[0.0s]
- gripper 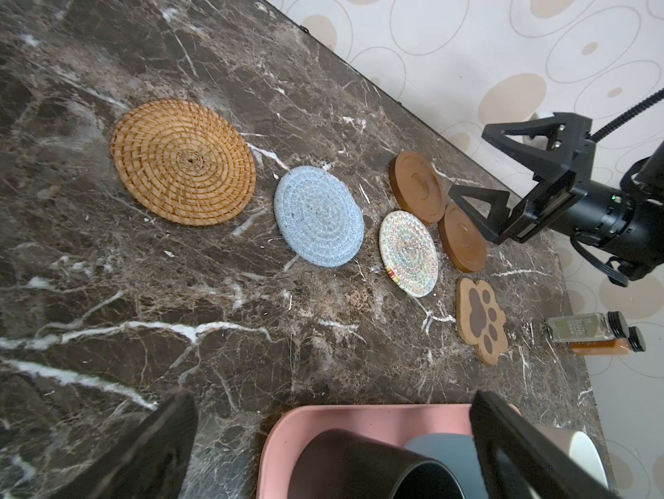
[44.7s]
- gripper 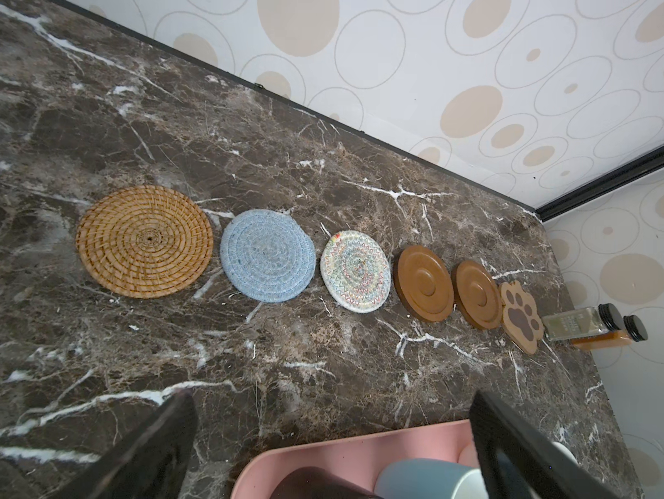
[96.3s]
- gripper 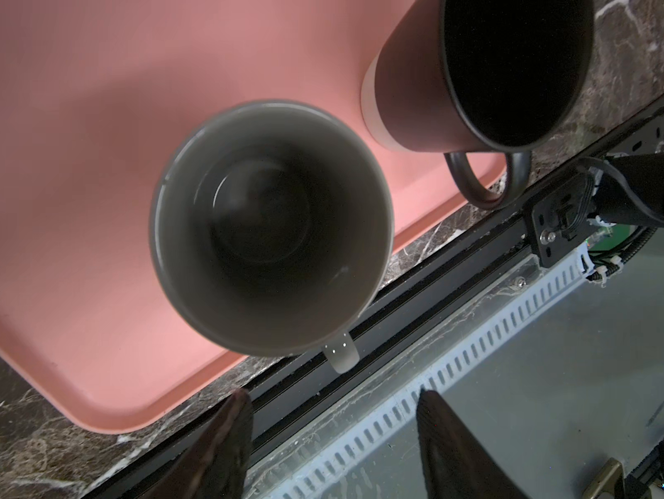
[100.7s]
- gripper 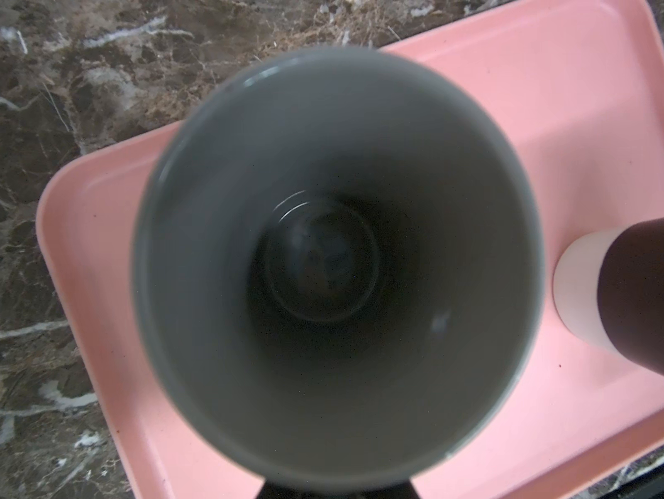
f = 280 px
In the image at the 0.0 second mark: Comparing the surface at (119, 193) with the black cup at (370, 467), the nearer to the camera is the black cup at (370, 467).
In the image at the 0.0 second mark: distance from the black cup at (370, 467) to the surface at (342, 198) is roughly 231mm
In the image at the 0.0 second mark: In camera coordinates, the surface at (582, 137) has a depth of 249mm.
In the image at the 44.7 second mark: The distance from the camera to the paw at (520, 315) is 503mm.
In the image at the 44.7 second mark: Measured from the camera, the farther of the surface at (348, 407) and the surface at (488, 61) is the surface at (488, 61).
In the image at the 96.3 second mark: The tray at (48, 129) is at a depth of 156mm.
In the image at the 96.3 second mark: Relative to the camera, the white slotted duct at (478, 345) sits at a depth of 286mm.
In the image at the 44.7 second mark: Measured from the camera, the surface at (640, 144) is 580mm away.
